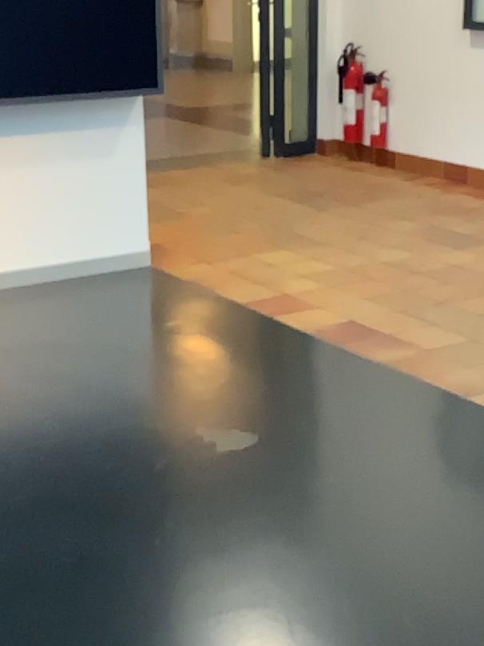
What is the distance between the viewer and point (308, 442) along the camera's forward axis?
4.04 m

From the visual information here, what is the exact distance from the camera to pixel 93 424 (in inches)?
165

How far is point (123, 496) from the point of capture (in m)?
3.66

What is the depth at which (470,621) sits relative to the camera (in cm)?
298

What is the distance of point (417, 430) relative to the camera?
414cm
